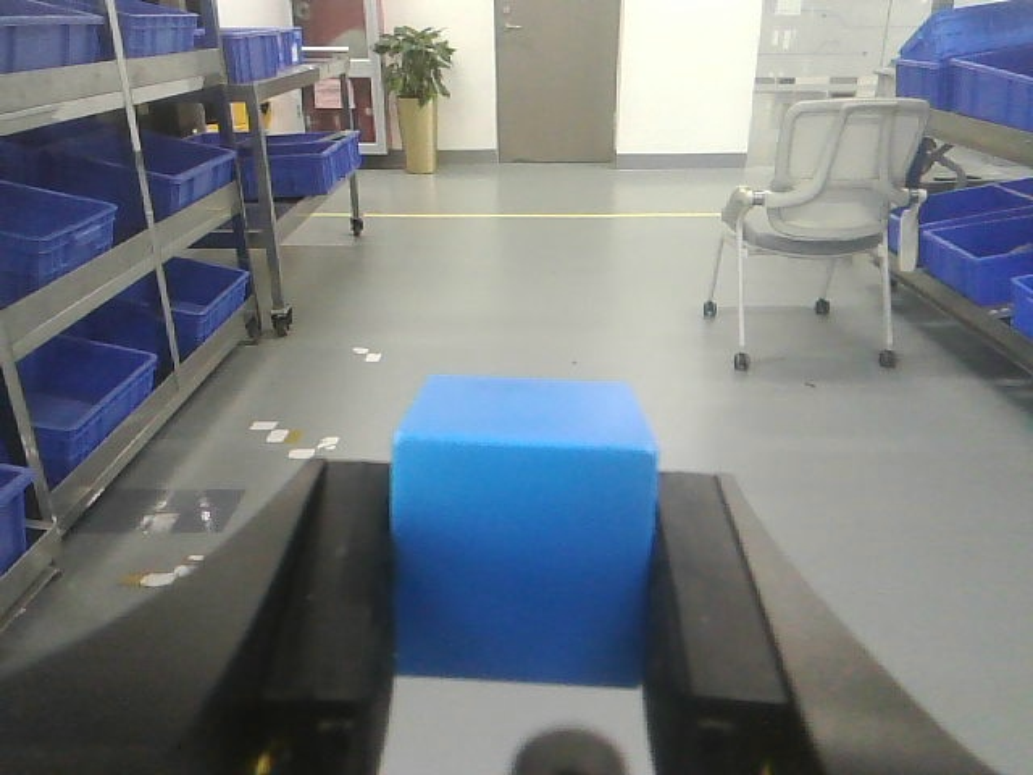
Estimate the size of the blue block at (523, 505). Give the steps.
Physical size ≈ 4.0 cm
Edges: (515, 679), (529, 379)
Apparent size = √((529 - 515)² + (679 - 379)²) = 300 px
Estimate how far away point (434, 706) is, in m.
1.36
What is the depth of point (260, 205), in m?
2.70
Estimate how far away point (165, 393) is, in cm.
213.5
